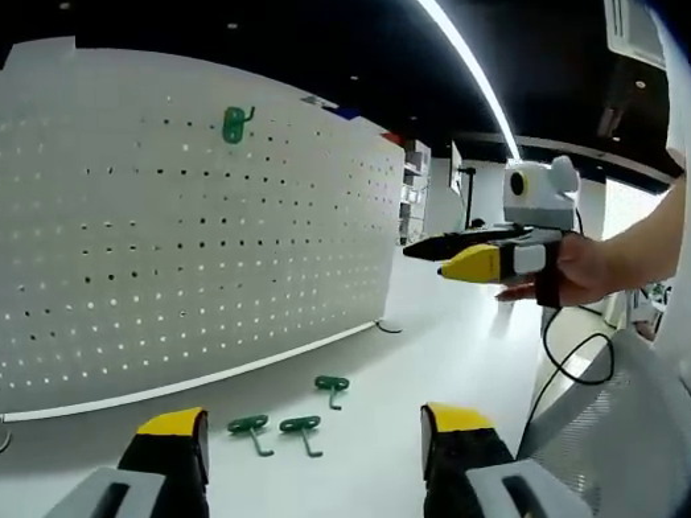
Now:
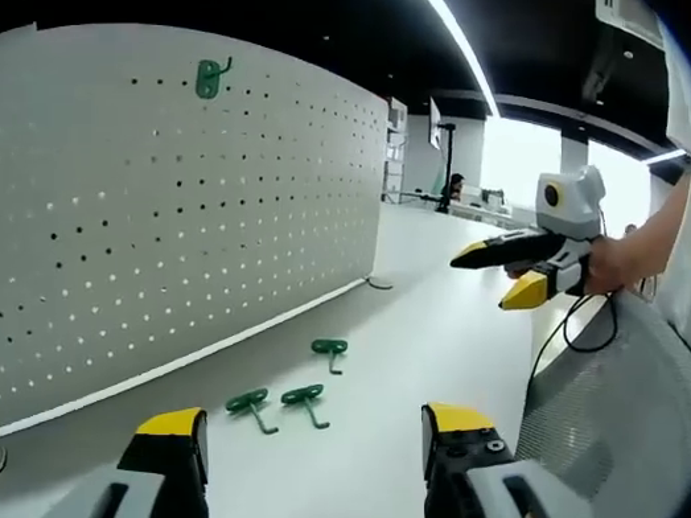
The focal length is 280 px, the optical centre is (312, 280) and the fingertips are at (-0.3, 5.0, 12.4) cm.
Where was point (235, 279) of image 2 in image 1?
[249, 313]
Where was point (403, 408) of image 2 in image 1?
[398, 444]
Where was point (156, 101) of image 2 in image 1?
[185, 141]
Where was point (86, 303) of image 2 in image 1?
[109, 318]
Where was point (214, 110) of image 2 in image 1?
[238, 154]
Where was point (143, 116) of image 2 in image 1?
[171, 155]
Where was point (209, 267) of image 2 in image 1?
[225, 300]
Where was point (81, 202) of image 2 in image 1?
[111, 226]
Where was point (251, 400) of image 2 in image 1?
[251, 424]
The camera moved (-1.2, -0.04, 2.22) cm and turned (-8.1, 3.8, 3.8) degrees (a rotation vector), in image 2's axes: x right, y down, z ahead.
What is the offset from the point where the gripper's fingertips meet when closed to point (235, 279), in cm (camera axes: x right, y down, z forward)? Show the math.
Same point in image 1: (249, 313)
Lens distortion: small
Corrected for the turn = (249, 313) rotated by (8.1, -3.8, -3.8) degrees = (231, 278)
Disparity in x = 231 - 235 = -4 px, too small to triangulate
Depth by eye ≈ 32.8 cm
Right of the camera ≈ -9.2 cm
Down from the camera ≈ -0.2 cm
Offset = (right, down, depth) - fingertips = (-9.2, -0.2, 32.8) - (-0.3, 5.0, 12.4) = (-8.9, -5.2, 20.4) cm
If I closed now, would that point be between the fingertips? no
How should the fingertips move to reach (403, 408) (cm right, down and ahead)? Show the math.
Same point in image 1: (398, 444)
Lens distortion: too large to triangulate
Depth by eye ≈ 25.9 cm
Right of the camera ≈ 9.5 cm
Down from the camera ≈ 13.3 cm
Offset = (right, down, depth) - fingertips = (9.5, 13.3, 25.9) - (-0.3, 5.0, 12.4) = (9.8, 8.3, 13.5) cm
If I closed now, would that point be between the fingertips? no
